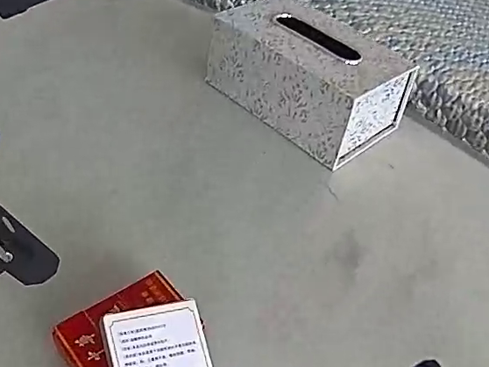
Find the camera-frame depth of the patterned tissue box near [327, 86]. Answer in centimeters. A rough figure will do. 46 centimeters or so.
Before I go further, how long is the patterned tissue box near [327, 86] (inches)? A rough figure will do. It comes to about 8 inches.
